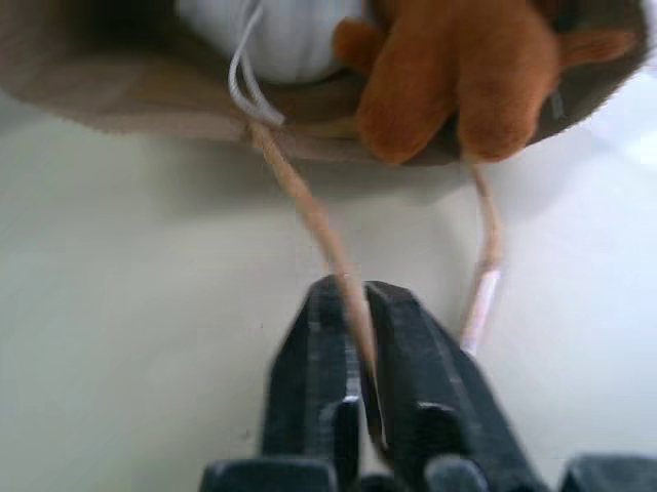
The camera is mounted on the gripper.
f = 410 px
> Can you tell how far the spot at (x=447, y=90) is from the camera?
The spot at (x=447, y=90) is at a depth of 12.9cm.
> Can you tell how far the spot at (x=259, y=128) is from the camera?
The spot at (x=259, y=128) is at a depth of 12.8cm.
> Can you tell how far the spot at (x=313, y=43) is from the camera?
The spot at (x=313, y=43) is at a depth of 15.2cm.
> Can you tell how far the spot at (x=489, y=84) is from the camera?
The spot at (x=489, y=84) is at a depth of 12.0cm.
